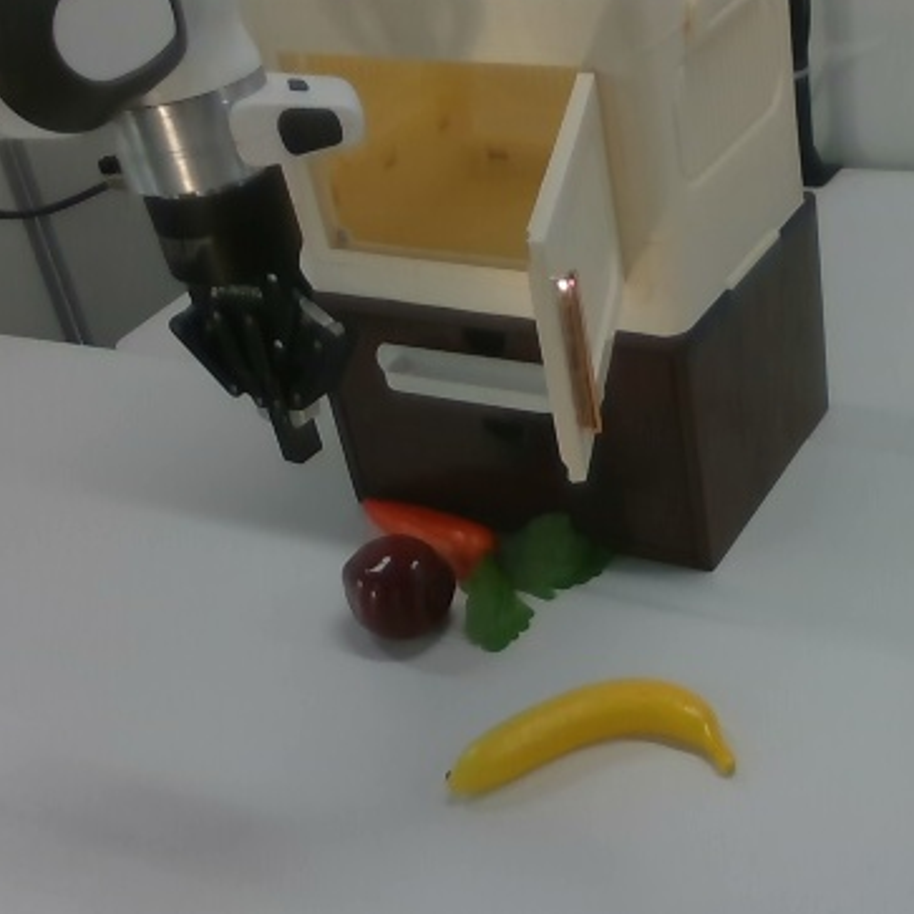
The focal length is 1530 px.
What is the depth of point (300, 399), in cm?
87.5
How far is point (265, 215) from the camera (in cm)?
82.4
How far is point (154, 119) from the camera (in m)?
0.77
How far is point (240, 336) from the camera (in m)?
0.88
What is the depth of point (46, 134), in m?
0.71
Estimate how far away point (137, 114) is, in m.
0.77
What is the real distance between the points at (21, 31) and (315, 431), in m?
0.30
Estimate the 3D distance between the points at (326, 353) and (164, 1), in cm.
20.5
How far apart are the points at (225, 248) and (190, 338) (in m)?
0.10
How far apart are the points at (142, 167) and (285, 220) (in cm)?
8.1
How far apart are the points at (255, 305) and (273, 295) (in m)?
0.02
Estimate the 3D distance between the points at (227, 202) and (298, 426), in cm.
14.8
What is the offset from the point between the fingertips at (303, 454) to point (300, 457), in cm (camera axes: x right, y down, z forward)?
0.1, 0.2, -1.2
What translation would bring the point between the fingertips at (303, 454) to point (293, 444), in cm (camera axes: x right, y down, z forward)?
-0.2, -0.6, -1.8
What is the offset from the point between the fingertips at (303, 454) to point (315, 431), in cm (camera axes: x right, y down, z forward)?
1.0, -1.3, -1.4
